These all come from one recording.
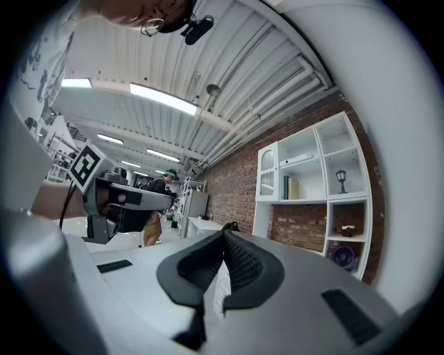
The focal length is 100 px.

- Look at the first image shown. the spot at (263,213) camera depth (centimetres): 120
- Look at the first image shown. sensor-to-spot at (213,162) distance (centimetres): 370
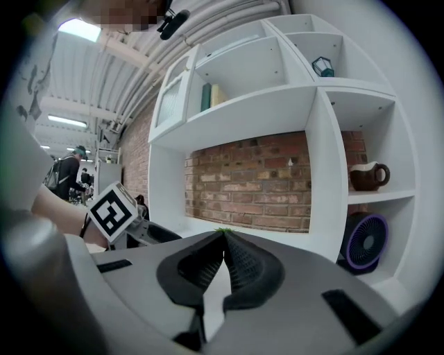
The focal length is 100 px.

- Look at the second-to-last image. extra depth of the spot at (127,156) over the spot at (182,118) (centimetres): 189
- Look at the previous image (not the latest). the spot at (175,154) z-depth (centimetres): 408
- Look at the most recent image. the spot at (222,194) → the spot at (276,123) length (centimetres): 47
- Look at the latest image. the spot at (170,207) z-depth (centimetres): 60
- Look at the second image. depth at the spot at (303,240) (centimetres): 33
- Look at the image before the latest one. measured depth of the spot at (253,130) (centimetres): 187
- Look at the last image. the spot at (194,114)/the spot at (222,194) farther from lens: spot at (222,194)
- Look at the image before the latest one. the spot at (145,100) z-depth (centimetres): 175
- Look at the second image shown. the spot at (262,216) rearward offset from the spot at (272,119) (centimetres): 18
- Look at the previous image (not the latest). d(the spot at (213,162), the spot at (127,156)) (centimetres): 458
